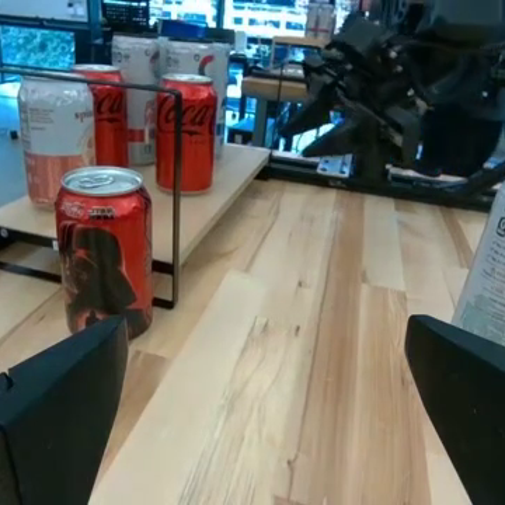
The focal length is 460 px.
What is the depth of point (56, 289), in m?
0.399
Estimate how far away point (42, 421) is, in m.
0.067
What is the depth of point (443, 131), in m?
0.450
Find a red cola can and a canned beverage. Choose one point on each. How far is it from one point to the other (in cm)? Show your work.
Red cola can: at (104, 226), depth: about 28.3 cm
Canned beverage: at (111, 133), depth: about 49.3 cm
Offset in the image plane: about 12.4 cm
Depth offset = 49.3 - 28.3 = 21.0 cm
Total distance = sqrt(offset in the image plane^2 + depth offset^2) = sqrt(12.4^2 + 21.0^2) = 24.4 cm
